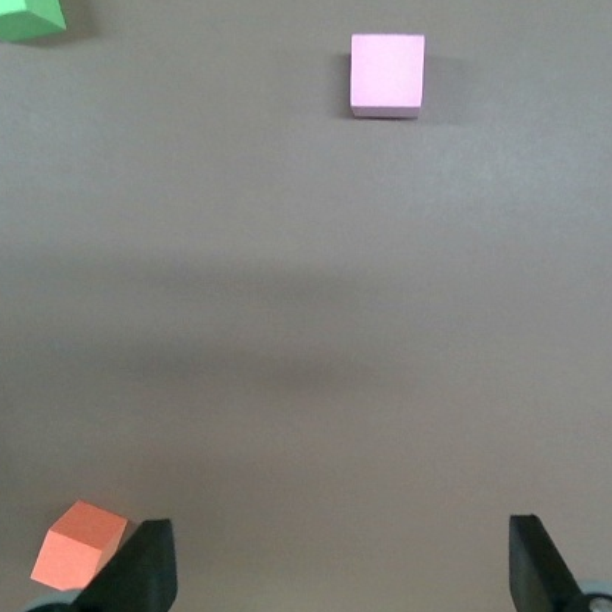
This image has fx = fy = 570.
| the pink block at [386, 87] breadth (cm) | 6 |
